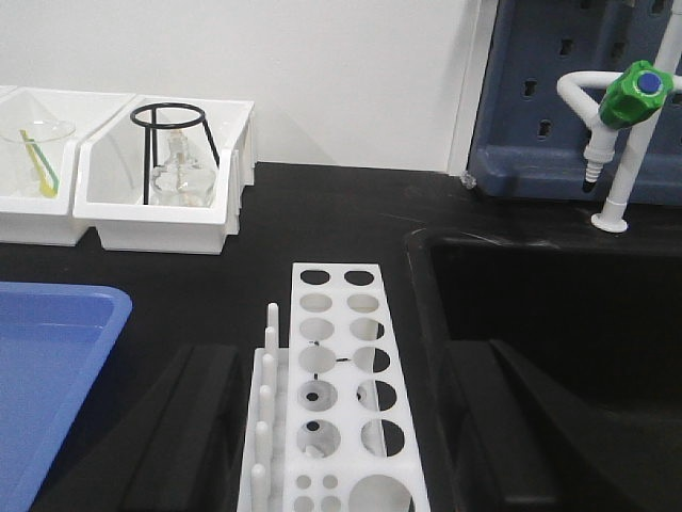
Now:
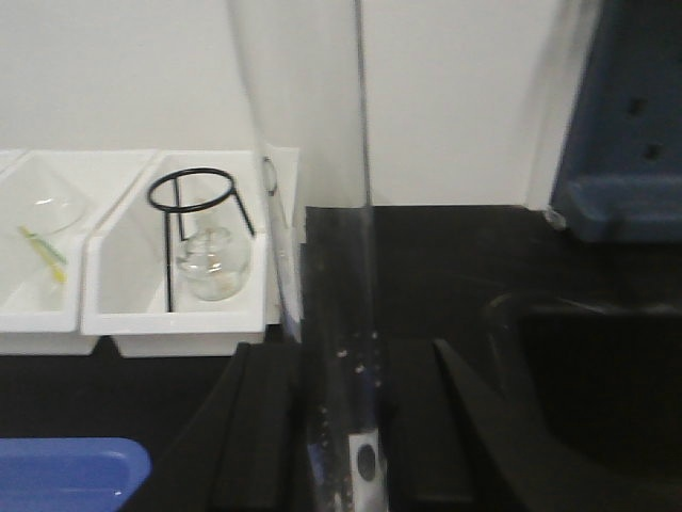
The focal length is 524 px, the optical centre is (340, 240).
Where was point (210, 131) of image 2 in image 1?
[184, 86]
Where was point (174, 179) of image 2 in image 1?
[152, 109]
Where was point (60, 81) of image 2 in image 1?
[54, 30]
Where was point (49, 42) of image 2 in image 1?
out of view
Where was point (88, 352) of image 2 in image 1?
[74, 243]
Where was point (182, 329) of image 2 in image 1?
[157, 218]
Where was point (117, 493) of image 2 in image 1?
[100, 327]
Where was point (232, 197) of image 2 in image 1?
[202, 124]
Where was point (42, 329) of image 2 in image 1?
[36, 213]
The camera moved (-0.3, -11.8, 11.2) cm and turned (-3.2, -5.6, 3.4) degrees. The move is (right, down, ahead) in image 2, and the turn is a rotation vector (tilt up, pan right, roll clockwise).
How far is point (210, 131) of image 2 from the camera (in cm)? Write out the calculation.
Same point in image 1: (184, 86)
Lens distortion: small
With the camera's turn undone = (184, 86) rotated by (3.2, 5.6, -3.4) degrees = (227, 66)
Shift in y = 66 - 131 = -65 px
Pixels from centre = 66 - 240 = -174 px
Depth = (focal length × move down - pixels from centre × move ahead) / shift = (524 × (-11.8) - (-174) × 11.2) / (-65) = (-6183.2 - (-1948.8)) / (-65) = -4234.4 / (-65) = 65.1 cm
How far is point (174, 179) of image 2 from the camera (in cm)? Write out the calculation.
Same point in image 1: (152, 109)
Lens distortion: small
With the camera's turn undone = (152, 109) rotated by (3.2, 5.6, -3.4) degrees = (198, 92)
Shift in y = 92 - 179 = -87 px
Pixels from centre = 92 - 240 = -148 px
Depth = (focal length × move down - pixels from centre × move ahead) / shift = (524 × (-11.8) - (-148) × 11.2) / (-87) = (-6183.2 - (-1657.6)) / (-87) = -4525.6 / (-87) = 52.0 cm
